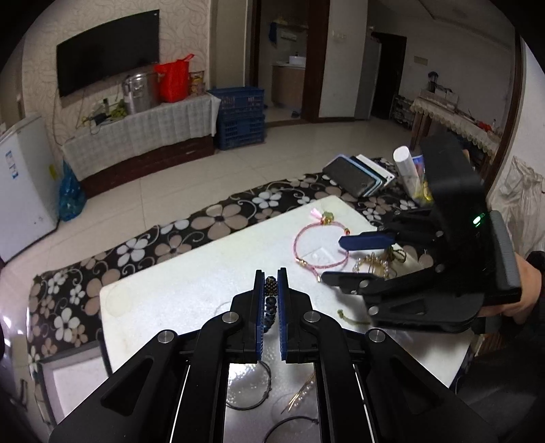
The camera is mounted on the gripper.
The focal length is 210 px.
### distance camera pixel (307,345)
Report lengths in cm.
Somewhere near 6.7 cm.

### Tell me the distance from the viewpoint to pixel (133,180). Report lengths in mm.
Approximately 1287 mm.

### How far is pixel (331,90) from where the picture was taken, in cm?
I'd estimate 218.0 cm.

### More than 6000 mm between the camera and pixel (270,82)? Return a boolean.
false

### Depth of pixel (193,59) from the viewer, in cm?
The camera is 123.2 cm from pixel (193,59).

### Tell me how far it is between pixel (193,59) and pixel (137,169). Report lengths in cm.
Approximately 102.0 cm.

